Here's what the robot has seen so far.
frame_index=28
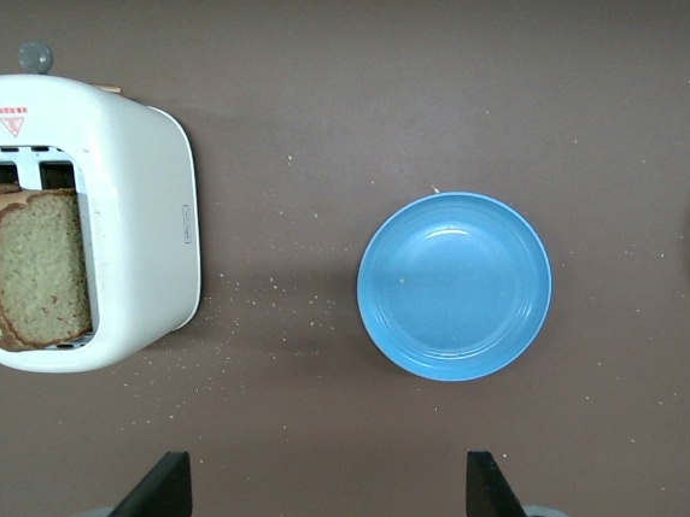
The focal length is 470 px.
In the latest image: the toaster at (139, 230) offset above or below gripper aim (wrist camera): Up by 0.087 metres
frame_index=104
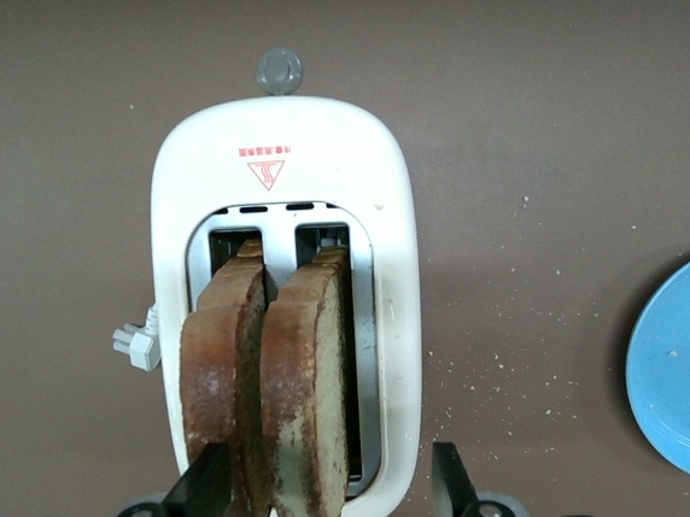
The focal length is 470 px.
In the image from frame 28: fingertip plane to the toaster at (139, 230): 0.205 metres
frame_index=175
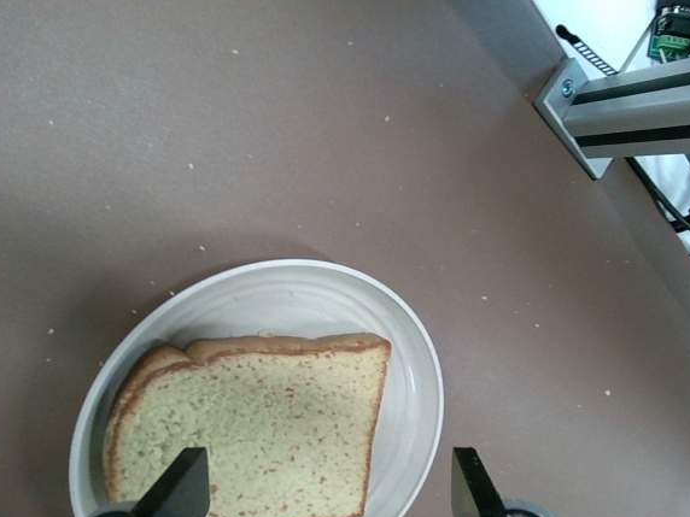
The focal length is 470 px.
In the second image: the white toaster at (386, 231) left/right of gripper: Right
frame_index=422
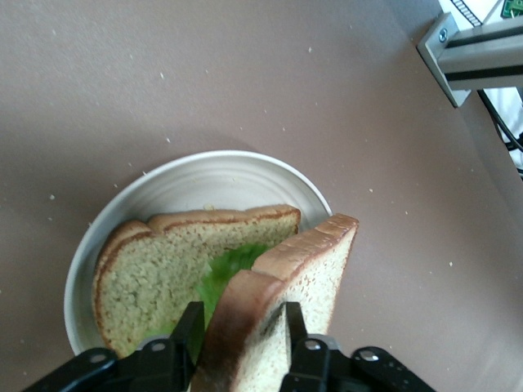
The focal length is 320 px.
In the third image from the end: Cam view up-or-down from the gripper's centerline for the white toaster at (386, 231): Up
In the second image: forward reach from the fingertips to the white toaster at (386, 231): 0.057 metres
